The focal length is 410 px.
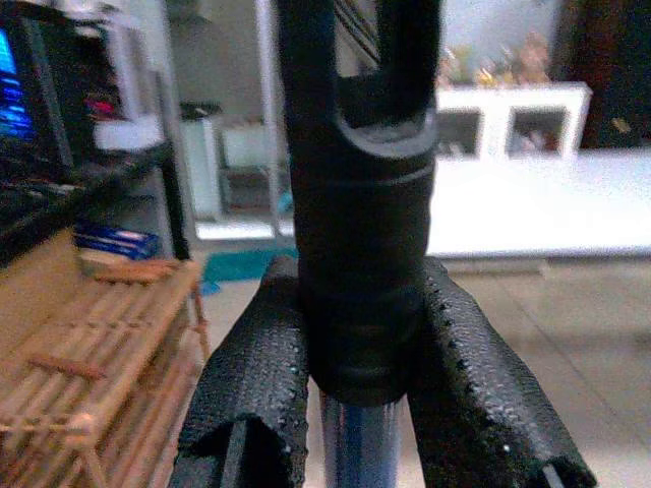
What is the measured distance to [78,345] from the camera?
2.718 feet

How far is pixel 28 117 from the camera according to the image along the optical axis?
0.944 metres

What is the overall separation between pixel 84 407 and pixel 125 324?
0.768 ft

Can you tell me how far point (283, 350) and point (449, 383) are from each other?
26 mm

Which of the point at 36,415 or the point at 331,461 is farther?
the point at 36,415

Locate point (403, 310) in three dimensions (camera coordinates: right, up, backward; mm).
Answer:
(14, -13, -71)

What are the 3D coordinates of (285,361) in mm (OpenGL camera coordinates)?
(-6, -18, -60)

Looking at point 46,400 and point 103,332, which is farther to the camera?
point 103,332

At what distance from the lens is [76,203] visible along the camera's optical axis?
1.022 meters

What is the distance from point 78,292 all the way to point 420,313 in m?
1.198

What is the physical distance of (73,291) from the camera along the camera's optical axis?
1.048m

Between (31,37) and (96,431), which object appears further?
(31,37)

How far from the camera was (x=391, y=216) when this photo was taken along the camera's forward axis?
62 mm

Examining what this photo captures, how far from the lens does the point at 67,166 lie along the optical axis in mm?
1004

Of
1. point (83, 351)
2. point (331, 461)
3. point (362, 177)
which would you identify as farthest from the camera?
point (83, 351)

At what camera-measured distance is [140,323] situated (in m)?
0.901

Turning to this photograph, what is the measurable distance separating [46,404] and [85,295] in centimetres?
34.6

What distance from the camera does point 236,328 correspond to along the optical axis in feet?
0.235

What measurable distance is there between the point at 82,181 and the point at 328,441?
1147 mm

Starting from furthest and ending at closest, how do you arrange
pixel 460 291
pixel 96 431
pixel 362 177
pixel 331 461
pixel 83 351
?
pixel 83 351 → pixel 96 431 → pixel 331 461 → pixel 460 291 → pixel 362 177

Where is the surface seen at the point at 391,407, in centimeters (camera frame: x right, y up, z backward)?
(1.4, -3.5, -8.4)

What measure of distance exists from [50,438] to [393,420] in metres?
0.778

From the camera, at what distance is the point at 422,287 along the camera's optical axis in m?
0.076
